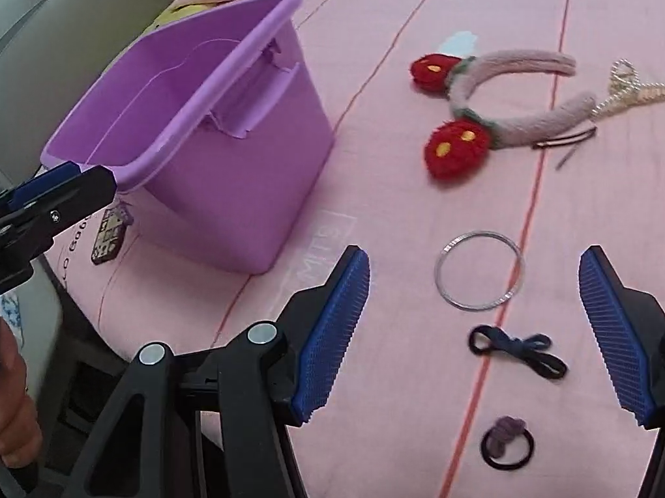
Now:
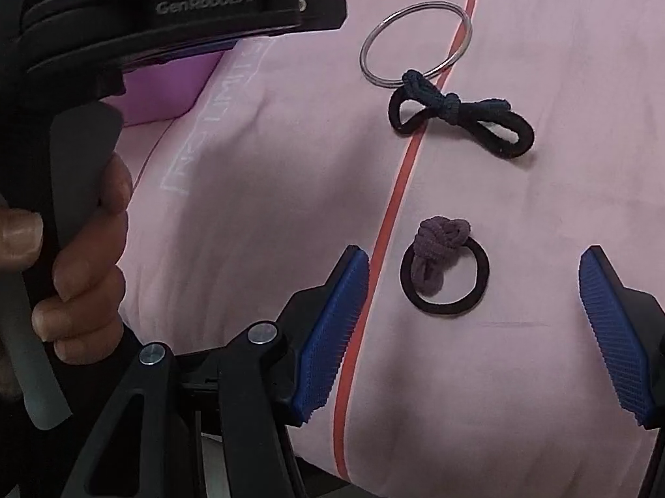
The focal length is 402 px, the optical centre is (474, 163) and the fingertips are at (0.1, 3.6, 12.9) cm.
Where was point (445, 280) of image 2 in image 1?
[507, 449]
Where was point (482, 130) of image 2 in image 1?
[533, 360]
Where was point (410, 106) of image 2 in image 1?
[483, 338]
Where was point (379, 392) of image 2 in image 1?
out of view
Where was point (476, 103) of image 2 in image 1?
[529, 340]
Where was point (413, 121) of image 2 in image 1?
[486, 349]
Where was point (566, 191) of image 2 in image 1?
[584, 400]
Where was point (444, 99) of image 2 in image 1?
[512, 343]
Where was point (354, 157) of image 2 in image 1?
[439, 364]
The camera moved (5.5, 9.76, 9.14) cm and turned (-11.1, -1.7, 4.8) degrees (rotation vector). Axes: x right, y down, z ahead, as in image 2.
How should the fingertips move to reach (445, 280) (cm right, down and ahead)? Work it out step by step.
Same point in image 1: (507, 449)
Lens distortion: too large to triangulate
Depth by eye ≈ 15.8 cm
Right of the camera ≈ -1.2 cm
Down from the camera ≈ 4.8 cm
From the fingertips = (right, down, depth) - fingertips = (-1.2, 4.8, 15.8) - (0.1, 3.6, 12.9) = (-1.3, 1.2, 2.9) cm
Between the fingers? no
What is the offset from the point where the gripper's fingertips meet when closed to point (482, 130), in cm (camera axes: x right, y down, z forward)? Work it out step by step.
Same point in image 1: (533, 360)
Lens distortion: too large to triangulate
Depth by eye ≈ 18.2 cm
Right of the camera = (x - centre x) × depth / focal length = (482 - 474) × 18.2 / 402 = 0.4 cm
Down from the camera = (y - centre y) × depth / focal length = (130 - 163) × 18.2 / 402 = -1.5 cm
From the fingertips = (right, down, depth) - fingertips = (0.4, -1.5, 18.2) - (0.1, 3.6, 12.9) = (0.3, -5.1, 5.3) cm
Between the fingers? no
